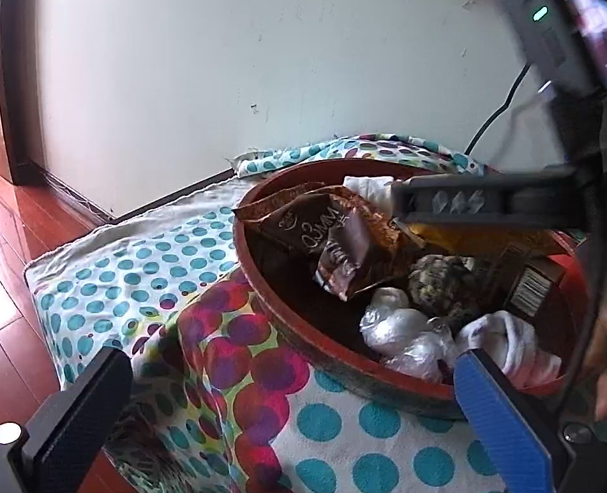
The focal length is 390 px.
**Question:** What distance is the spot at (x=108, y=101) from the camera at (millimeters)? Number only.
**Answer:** 1015

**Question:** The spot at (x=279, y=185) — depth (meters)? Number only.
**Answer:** 0.359

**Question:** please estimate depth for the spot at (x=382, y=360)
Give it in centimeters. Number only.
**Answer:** 22.0

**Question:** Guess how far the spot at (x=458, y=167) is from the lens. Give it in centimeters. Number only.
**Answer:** 50.2

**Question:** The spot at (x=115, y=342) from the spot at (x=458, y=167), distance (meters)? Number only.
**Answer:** 0.484

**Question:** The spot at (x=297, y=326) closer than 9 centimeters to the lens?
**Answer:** no

